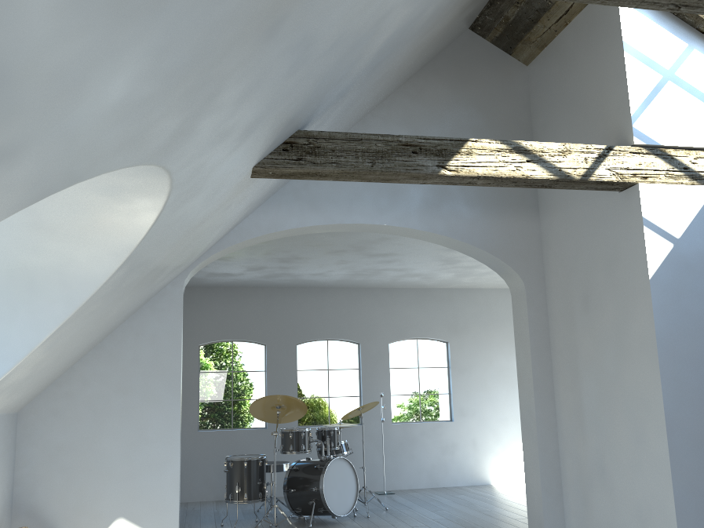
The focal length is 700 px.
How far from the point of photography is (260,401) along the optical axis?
7.30m

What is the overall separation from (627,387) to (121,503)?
331 cm

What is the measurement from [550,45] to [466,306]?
231 inches

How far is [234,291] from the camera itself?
10044 mm

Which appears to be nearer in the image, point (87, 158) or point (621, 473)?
point (87, 158)

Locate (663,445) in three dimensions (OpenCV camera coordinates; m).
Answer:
(1.80, 1.05, 4.03)

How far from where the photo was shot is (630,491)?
4.33 metres

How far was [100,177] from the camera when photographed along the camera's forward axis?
2.77 meters

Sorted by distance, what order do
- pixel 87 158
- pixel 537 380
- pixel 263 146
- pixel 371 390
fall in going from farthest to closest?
pixel 371 390 → pixel 537 380 → pixel 263 146 → pixel 87 158

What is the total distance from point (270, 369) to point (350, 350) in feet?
4.04

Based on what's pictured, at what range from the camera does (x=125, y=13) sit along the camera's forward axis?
1526mm

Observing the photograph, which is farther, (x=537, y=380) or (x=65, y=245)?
(x=537, y=380)

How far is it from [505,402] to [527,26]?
6.64m

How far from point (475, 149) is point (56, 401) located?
310cm

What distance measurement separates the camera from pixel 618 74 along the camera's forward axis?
4503mm

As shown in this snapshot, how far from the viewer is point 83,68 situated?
5.19ft

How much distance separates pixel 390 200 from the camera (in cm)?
528

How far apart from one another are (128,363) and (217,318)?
17.4 feet

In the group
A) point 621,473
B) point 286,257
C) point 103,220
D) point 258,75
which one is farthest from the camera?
point 286,257

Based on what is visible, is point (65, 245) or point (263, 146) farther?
point (263, 146)

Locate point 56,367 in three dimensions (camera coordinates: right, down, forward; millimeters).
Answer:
(-1793, 629, 4221)

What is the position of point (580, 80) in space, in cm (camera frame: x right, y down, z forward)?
(162, -130, 495)

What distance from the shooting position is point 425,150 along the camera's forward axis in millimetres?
4045
